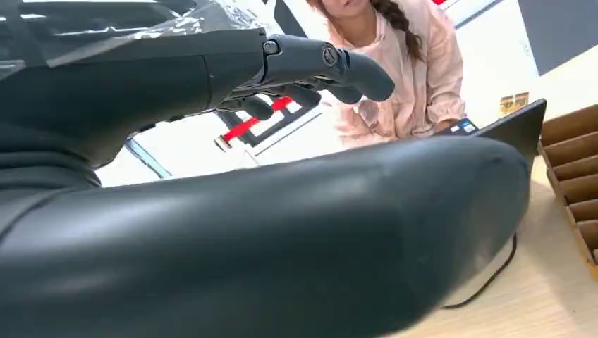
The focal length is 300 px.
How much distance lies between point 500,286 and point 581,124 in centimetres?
22.1

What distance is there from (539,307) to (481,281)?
69 millimetres

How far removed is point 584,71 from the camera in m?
0.564

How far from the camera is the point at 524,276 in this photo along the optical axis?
37.5 centimetres

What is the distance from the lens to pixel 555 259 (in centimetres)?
36.5

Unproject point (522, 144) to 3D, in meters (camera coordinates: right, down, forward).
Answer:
(0.260, -0.032, 0.357)

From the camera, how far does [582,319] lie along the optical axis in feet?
1.025

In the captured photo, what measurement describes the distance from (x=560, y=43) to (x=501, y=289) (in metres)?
1.177

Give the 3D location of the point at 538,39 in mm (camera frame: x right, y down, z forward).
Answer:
(868, -488, 1107)

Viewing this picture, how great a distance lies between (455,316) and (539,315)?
0.092 metres

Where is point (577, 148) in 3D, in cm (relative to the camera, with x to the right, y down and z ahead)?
(32.1, -2.6, 35.0)

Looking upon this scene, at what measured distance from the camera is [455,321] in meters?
0.388

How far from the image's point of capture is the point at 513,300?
36.4 centimetres

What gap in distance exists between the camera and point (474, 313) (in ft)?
1.248

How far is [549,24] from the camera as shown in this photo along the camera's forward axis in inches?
42.24

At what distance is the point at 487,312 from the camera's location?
37.3 centimetres
